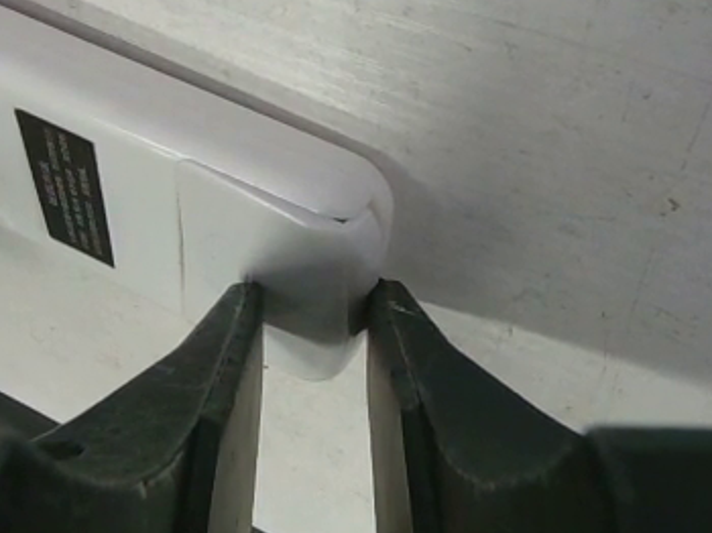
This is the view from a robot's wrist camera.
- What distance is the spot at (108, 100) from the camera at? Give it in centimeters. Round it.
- 13 cm from the camera.
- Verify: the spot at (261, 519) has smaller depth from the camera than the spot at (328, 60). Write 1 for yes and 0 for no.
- 0
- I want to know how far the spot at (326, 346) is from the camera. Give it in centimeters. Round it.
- 15 cm.
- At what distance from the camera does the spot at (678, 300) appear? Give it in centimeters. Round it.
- The depth is 13 cm.
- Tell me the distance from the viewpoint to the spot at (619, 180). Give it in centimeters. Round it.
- Maybe 12 cm.
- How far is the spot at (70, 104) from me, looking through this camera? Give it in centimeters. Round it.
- I'd say 13 cm.
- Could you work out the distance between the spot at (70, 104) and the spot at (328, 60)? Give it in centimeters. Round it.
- roughly 5 cm
